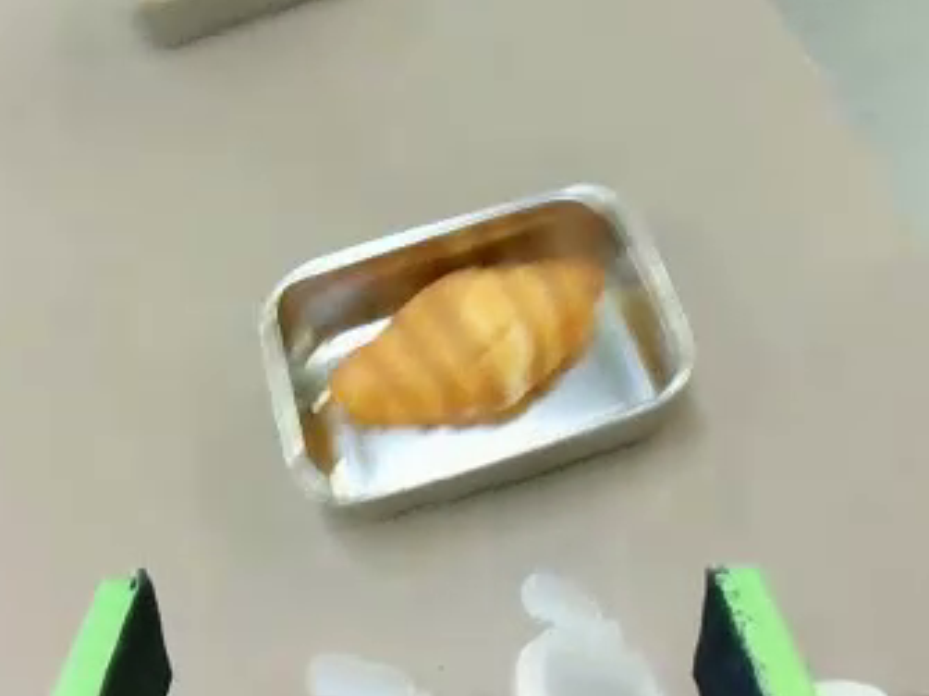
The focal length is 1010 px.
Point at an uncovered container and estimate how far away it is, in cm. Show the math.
Position in the image: (339, 300)
Endpoints: (274, 406), (675, 297)
Size in the image = sqrt((675 - 274)^2 + (406 - 297)^2) = 416 px
Real size: about 19.2 cm
Distance = focal length * real size / size in the image = 1010 * 19.2 / 416 = 46.6 cm
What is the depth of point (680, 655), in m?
0.41
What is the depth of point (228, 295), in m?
0.56
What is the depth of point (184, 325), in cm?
55.7
